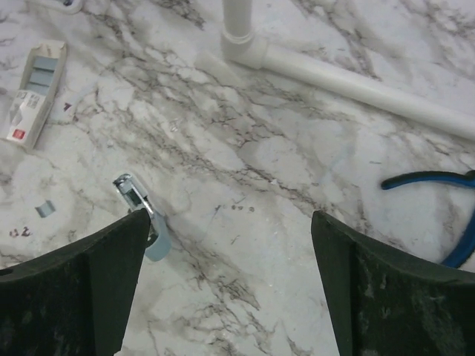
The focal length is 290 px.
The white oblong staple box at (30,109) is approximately 3.4 cm in width.
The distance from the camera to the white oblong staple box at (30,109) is 28.6 cm.
